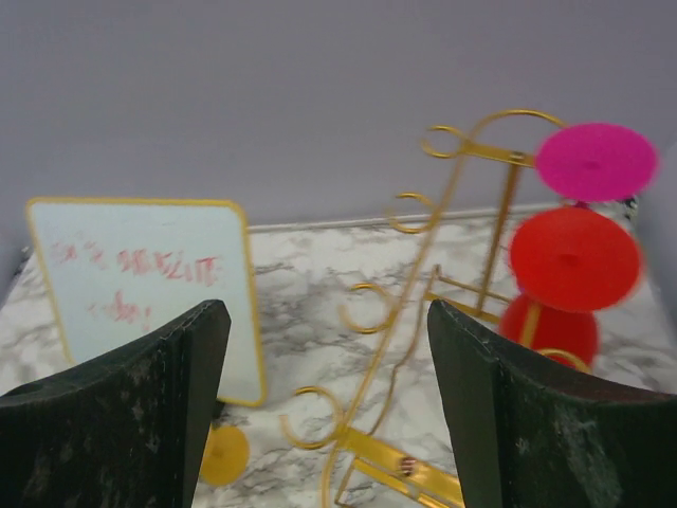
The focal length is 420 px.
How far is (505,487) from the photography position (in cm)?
7.9

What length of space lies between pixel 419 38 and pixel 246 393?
1.580ft

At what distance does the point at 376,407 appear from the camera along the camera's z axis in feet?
1.82

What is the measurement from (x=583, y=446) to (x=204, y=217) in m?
0.48

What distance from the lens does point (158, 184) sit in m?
0.68

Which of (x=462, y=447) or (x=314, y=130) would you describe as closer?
(x=462, y=447)

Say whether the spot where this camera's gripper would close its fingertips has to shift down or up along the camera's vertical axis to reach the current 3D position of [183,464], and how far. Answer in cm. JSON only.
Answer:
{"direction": "down", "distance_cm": 3.5}

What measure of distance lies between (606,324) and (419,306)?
251 millimetres

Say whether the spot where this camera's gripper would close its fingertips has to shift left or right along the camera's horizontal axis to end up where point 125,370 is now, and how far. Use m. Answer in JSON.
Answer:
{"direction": "left", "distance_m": 0.039}

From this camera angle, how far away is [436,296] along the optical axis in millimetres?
623

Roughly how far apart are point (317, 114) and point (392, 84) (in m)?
0.10

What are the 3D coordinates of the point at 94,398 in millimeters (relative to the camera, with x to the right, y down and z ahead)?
(-43, 24, 71)

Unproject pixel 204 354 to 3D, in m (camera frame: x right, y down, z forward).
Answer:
(-0.041, 0.029, 0.124)

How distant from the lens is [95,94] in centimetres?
51.6

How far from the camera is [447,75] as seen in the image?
1.605ft

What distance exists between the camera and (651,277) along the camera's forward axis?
576 millimetres

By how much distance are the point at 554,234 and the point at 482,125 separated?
343mm

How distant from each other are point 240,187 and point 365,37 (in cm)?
33.0

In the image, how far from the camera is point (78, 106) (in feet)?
1.75

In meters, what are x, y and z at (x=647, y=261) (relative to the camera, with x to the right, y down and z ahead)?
(0.440, 0.007, 0.589)

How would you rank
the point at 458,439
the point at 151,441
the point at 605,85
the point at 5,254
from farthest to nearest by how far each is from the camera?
the point at 5,254
the point at 605,85
the point at 458,439
the point at 151,441

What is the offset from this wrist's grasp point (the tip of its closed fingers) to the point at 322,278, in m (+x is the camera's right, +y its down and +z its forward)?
(-0.026, 0.016, 0.532)

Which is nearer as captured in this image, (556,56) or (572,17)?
(572,17)

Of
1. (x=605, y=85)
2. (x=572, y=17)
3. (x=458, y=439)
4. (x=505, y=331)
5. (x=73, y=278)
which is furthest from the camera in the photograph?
(x=73, y=278)

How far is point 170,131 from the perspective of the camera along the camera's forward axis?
0.57 metres

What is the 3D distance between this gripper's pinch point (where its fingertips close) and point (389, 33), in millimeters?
394

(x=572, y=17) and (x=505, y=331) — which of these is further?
(x=572, y=17)
